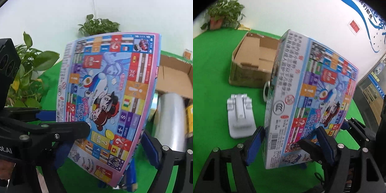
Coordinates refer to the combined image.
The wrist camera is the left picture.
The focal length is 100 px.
> What's the camera's distance to the point at 86,106?
A) 53 mm B) 75 mm C) 105 mm
C
> From the camera, how far is the point at 63,36?
A) 1038 mm B) 526 mm C) 739 mm D) 1458 mm
C
> Compute the depth of the point at 61,177 in camera coordinates.
A) 172 mm B) 253 mm
A
> How far away does the point at 52,38 sit from the point where this was shot?
A) 2760 mm B) 1354 mm C) 326 mm D) 664 mm
D
> Check whether the distance from the camera to the point at 167,116 exceeds 300 mm.
A) No B) Yes
A
